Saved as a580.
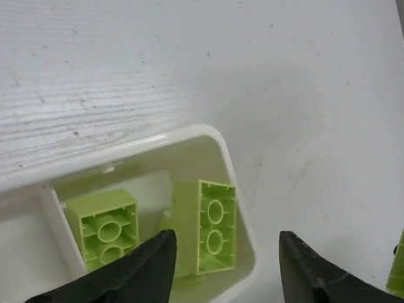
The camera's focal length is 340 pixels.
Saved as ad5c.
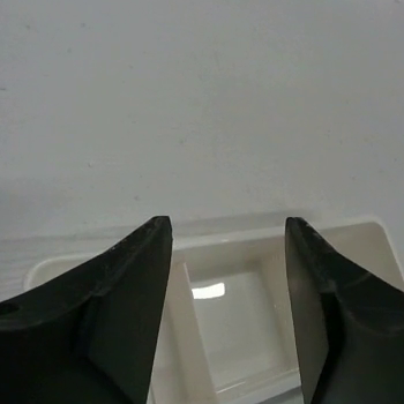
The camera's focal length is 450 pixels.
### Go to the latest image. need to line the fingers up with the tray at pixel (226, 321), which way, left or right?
left

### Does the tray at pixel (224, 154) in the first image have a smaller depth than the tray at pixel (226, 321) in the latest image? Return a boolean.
true

